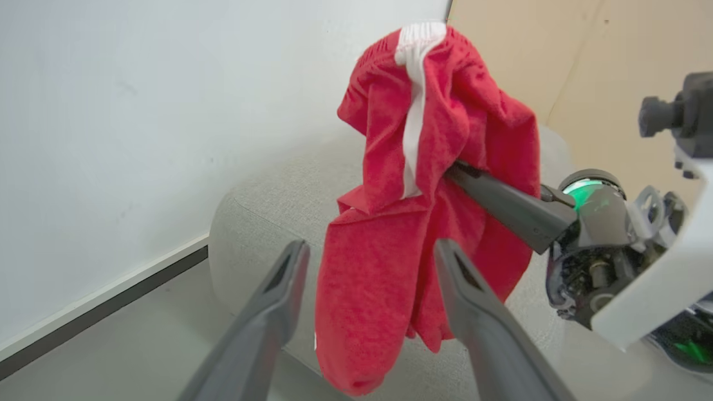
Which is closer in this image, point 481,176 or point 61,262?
point 481,176

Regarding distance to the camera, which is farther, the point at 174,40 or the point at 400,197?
the point at 174,40

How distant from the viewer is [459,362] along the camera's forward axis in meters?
0.350

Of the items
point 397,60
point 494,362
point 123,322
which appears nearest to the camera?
point 494,362

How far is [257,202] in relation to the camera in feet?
1.676

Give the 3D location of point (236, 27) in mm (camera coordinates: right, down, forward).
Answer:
(-246, -355, 667)

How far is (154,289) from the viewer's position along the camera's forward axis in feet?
2.383

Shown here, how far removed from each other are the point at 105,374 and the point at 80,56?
541mm

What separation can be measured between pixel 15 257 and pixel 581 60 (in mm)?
1355

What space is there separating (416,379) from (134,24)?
674 mm

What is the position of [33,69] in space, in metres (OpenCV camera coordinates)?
(-0.438, -0.179, 0.424)

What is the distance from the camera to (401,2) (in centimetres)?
103.3

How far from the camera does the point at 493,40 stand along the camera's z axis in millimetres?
1019

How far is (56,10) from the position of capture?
42.4cm

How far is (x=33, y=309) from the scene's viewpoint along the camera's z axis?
511mm

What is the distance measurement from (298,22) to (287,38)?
0.051 m

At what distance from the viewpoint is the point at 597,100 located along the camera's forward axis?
90.5 centimetres

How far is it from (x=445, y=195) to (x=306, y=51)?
810mm

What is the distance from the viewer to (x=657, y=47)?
0.783m

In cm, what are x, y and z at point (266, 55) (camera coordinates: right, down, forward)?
(-20.8, -33.8, 75.5)

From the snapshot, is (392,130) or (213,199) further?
(213,199)

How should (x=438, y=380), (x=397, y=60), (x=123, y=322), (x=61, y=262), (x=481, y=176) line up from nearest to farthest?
(x=397, y=60) → (x=481, y=176) → (x=438, y=380) → (x=61, y=262) → (x=123, y=322)

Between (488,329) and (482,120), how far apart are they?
0.382 ft
